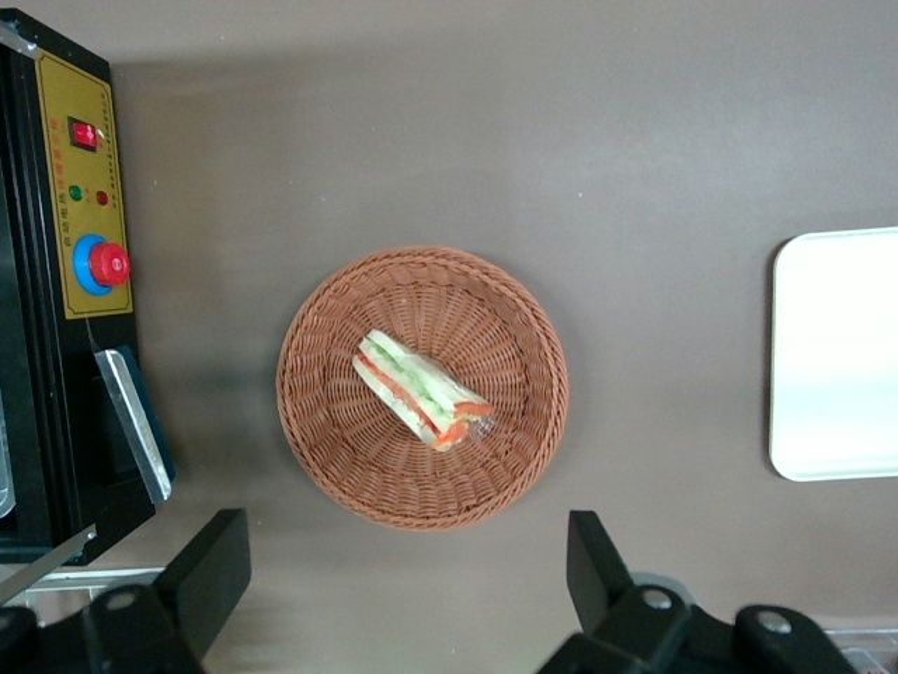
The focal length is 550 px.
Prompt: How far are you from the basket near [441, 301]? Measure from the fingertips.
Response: My estimate: 0.417 metres.

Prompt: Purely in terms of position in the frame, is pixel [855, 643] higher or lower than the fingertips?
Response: Pixel [855, 643] is lower in the frame.

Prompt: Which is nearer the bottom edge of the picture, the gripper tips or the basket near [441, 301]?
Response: The gripper tips are closer to the bottom edge than the basket near [441, 301].

